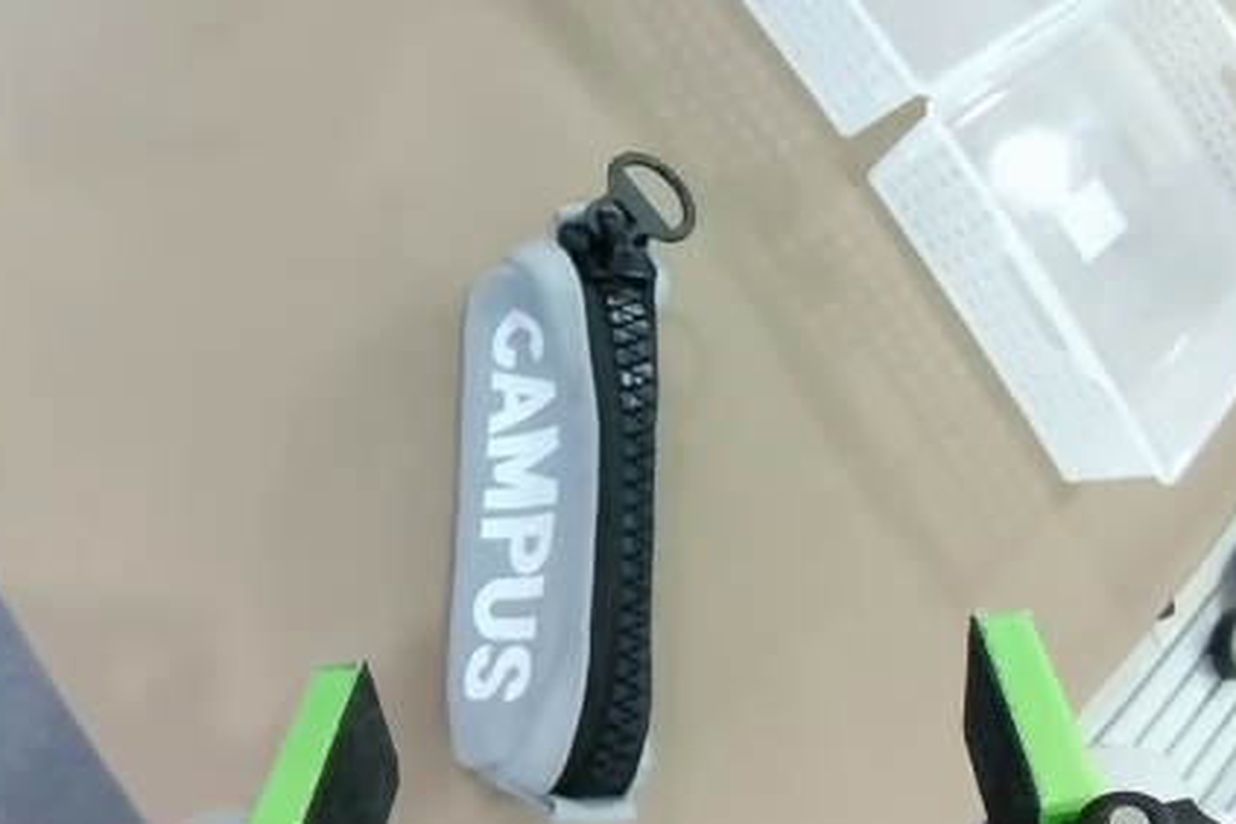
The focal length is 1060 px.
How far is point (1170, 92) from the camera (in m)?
0.607
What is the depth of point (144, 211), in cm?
40.9
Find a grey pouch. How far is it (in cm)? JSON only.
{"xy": [556, 468], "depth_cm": 37.9}
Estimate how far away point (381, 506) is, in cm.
41.1
